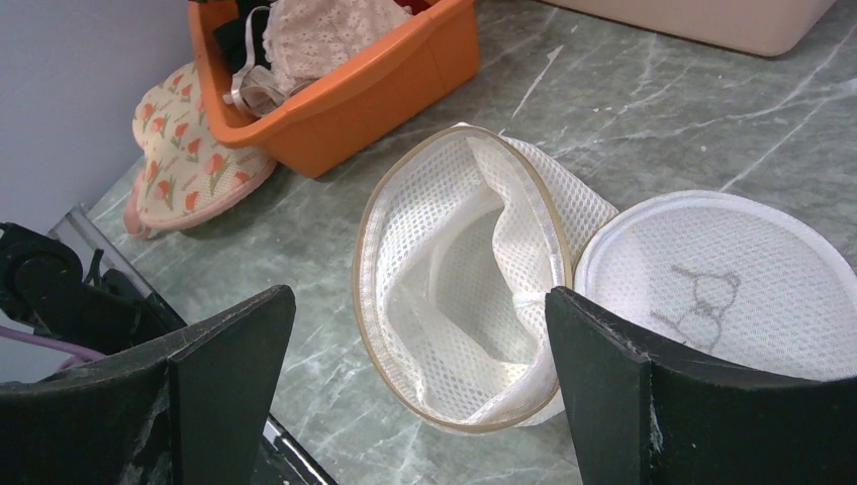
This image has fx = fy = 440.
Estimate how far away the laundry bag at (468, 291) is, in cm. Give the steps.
True span ≈ 17.6 cm
Edges: (433, 423), (510, 138)
Apparent span = √((510 - 433)² + (423 - 138)²) = 295 px
Depth = focal length · true span / apparent span = 440 · 17.6 / 295 = 26.3 cm
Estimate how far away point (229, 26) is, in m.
0.470
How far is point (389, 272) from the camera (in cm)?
26.2
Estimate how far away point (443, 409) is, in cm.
23.6
